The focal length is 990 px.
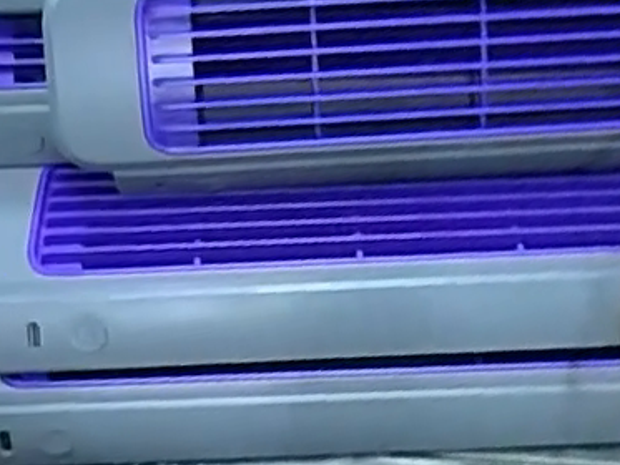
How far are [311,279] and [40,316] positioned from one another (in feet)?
0.27

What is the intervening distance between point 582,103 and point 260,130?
96 millimetres

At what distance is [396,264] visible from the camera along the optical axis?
30.4 cm

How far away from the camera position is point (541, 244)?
1.016ft

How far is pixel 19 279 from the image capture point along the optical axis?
0.29 meters

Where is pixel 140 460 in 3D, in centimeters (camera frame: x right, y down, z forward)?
(-5.4, 7.1, 31.9)

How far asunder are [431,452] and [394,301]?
0.06 meters

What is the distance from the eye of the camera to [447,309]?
0.998 feet

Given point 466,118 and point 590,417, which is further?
point 590,417

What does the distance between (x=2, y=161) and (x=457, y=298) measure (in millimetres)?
151

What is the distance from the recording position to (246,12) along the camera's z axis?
0.28 metres

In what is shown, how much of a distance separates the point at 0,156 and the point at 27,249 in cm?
3.8

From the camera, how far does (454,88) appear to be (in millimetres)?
290

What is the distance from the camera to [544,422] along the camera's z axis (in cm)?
32.6

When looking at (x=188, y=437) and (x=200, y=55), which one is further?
(x=188, y=437)

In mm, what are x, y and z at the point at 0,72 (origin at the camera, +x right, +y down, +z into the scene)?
(-98, -50, 305)

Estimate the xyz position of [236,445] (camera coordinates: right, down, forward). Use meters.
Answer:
(-0.023, 0.066, 0.319)

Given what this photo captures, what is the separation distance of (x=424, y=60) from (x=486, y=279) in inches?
2.72

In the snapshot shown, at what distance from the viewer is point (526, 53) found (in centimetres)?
28.8

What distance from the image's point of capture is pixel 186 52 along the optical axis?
0.920 feet
